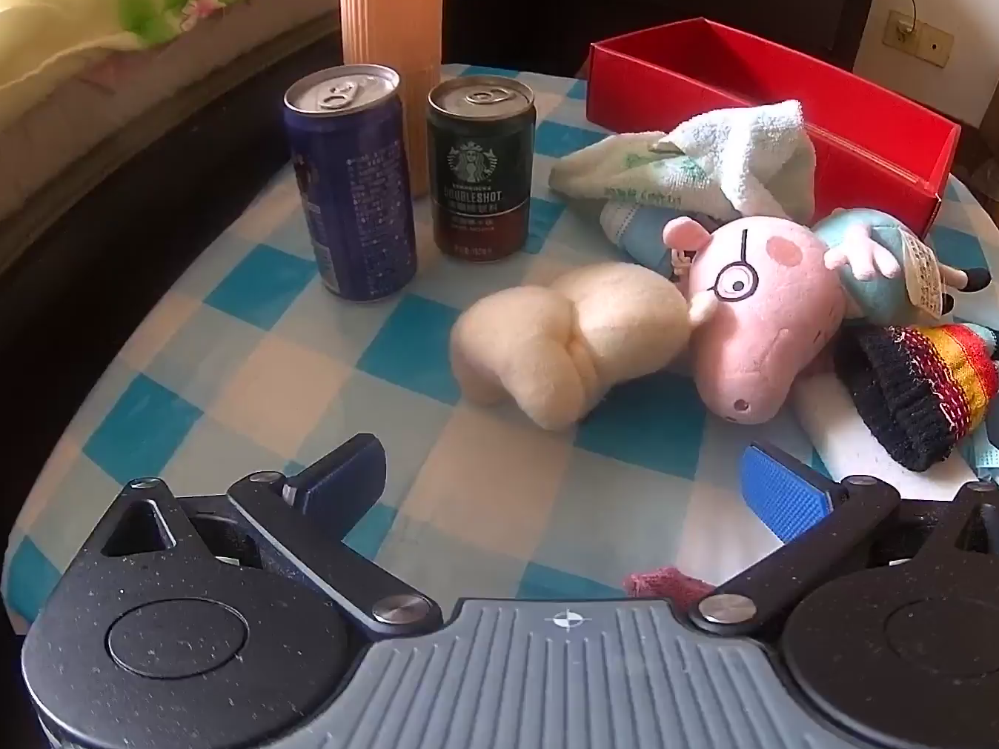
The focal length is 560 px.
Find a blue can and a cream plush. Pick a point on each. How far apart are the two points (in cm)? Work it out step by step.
Blue can: at (344, 116), depth ≈ 19.7 cm
Cream plush: at (550, 347), depth ≈ 19.3 cm
Offset across the image ≈ 12.2 cm
Depth offset = 19.7 - 19.3 = 0.4 cm
Straight-line distance = √(offset across the image² + depth offset²) = √(12.2² + 0.4²) = 12.2 cm
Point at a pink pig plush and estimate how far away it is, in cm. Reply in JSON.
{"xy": [780, 304], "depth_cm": 21.3}
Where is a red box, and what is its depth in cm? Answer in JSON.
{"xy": [874, 137], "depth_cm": 42.3}
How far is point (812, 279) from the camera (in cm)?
21.7
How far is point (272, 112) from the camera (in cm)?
38.0
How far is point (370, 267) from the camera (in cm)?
25.3
